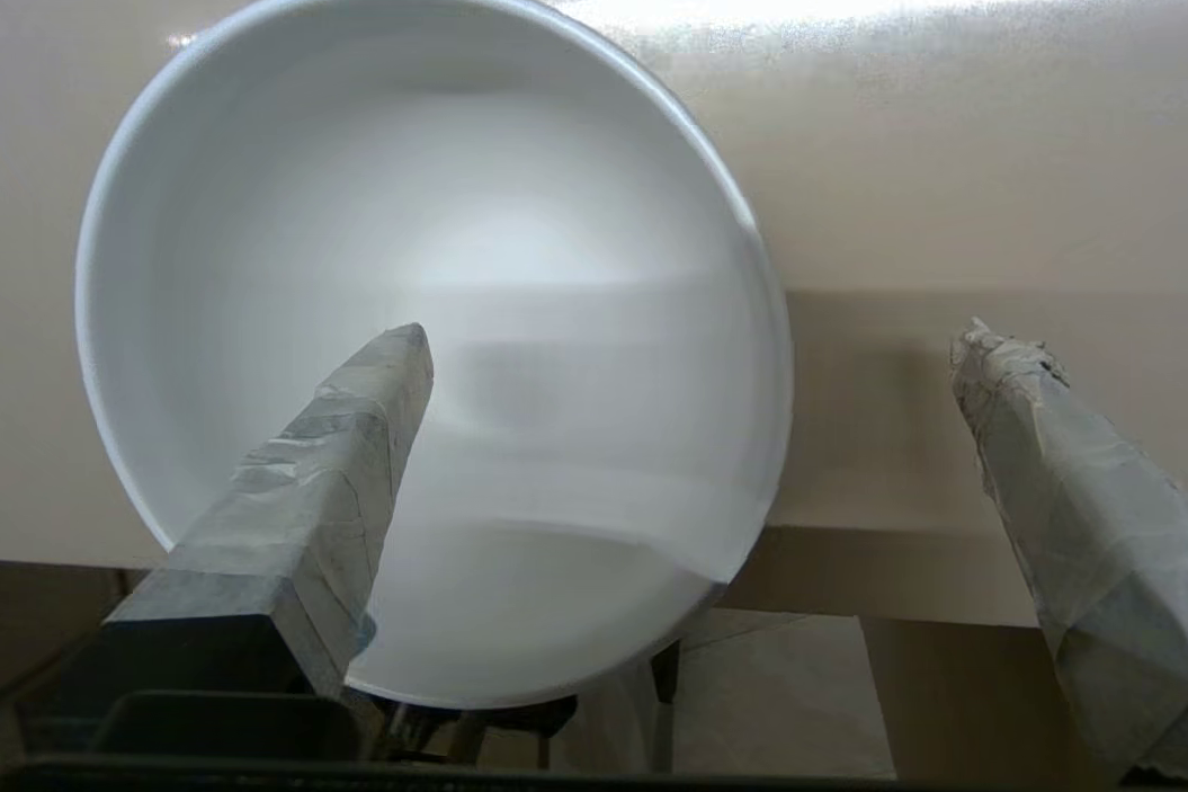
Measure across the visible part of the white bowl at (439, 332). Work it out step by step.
Physical size ≈ 11.1 cm
Edge pixels: (134, 106), (743, 558)
Size in the image = √((743 - 134)² + (558 - 106)²) = 758 px
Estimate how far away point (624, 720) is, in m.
1.043
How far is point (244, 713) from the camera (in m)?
0.062
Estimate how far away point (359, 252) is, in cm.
14.6
